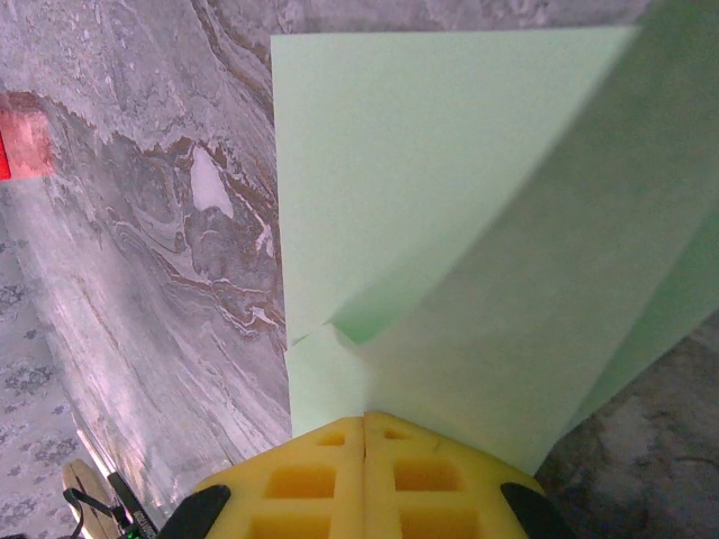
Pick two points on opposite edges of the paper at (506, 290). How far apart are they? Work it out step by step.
Real size ≈ 6.1 cm
Endpoints: (494, 34), (515, 464)
Size in the image = √((515 - 494)² + (464 - 34)²) = 431 px
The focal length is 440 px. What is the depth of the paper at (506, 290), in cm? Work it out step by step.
Depth = focal length · real size / size in the image = 440 · 6.1 / 431 = 6.2 cm
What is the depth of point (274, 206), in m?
0.10
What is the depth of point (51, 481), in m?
0.60
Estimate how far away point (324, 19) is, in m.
0.07
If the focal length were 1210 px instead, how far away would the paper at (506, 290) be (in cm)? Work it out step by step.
Depth = focal length · real size / size in the image = 1210 · 6.1 / 431 = 17.1 cm
